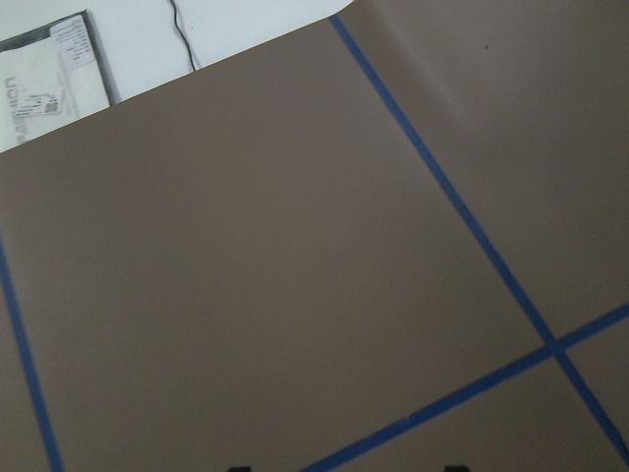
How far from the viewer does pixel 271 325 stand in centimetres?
38.0

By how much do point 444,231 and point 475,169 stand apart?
67 mm

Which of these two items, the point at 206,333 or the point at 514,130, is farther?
the point at 514,130

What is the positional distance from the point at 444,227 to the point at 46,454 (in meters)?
0.37

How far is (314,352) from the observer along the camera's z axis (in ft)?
1.22

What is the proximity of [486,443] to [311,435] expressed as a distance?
0.13 metres

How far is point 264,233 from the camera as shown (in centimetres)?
40.8

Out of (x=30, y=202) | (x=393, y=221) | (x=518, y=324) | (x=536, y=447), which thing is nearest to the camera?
(x=536, y=447)

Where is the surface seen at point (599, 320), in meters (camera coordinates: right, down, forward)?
(0.226, 0.065, 0.362)

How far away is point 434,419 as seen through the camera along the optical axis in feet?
1.14

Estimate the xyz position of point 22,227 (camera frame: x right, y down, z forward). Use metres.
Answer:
(-0.274, -0.010, 0.426)

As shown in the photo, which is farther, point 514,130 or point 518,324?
point 514,130

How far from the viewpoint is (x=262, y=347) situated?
37.5 cm

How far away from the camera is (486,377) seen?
0.35 m

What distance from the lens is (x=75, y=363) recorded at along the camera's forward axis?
0.38 m

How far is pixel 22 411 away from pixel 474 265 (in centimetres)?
39.0

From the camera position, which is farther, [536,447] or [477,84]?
[477,84]

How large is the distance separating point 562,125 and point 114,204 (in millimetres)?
422

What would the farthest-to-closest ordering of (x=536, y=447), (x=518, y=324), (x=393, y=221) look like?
(x=393, y=221) → (x=518, y=324) → (x=536, y=447)

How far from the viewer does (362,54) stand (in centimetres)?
46.2

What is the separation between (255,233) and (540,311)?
24.6 cm

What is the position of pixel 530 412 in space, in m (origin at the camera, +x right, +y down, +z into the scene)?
(0.162, 0.131, 0.344)

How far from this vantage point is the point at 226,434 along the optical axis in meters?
0.35
